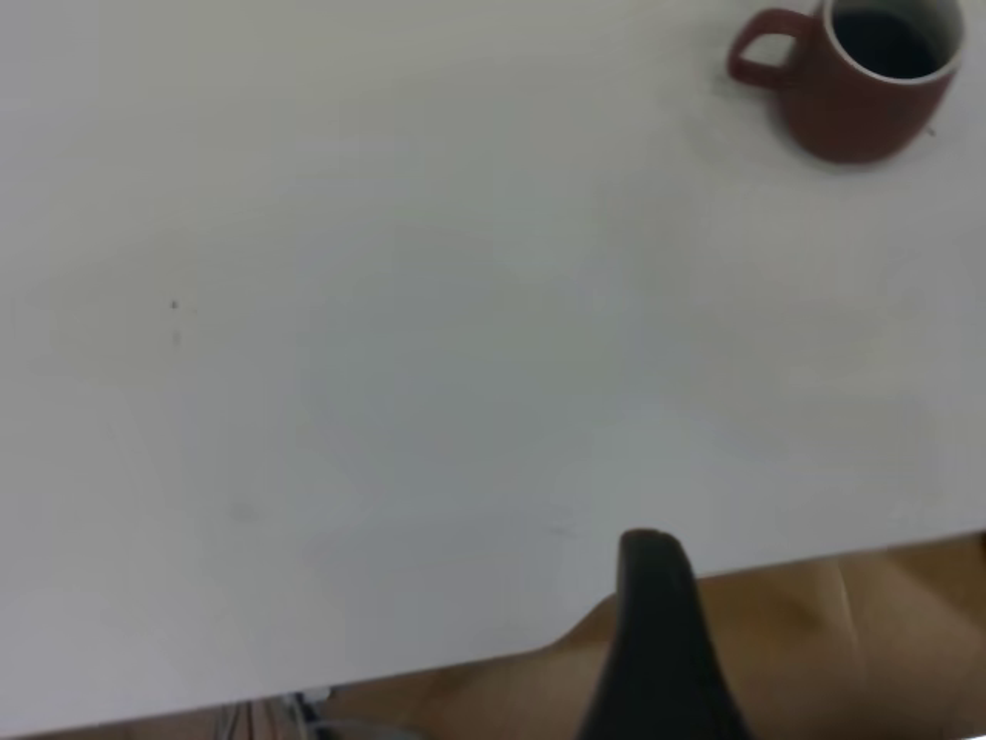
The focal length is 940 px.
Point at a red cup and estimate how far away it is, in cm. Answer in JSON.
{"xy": [855, 77], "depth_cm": 51.1}
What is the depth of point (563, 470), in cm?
53.7
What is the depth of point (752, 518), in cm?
52.9
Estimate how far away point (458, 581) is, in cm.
52.0
